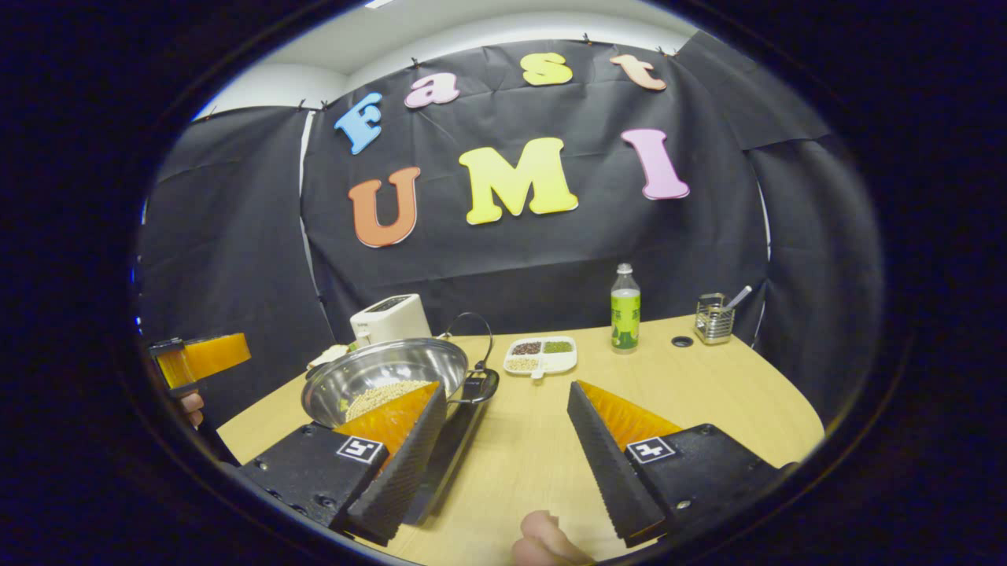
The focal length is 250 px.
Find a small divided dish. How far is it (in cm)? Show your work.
Location: (540, 356)
Endpoints: (504, 361), (576, 355)
Apparent size = √((576 - 504)² + (361 - 355)²) = 72 px
Real size ≈ 16.1 cm
Distance from the camera = focal length × real size / apparent size = 250 × 16.1 / 72 = 55.9 cm
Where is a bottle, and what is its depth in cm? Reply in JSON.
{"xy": [624, 289], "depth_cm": 46.9}
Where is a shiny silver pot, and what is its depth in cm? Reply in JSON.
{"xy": [414, 358], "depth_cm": 39.0}
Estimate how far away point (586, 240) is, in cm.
73.6
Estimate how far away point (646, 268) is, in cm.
70.9
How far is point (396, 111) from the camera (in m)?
0.682
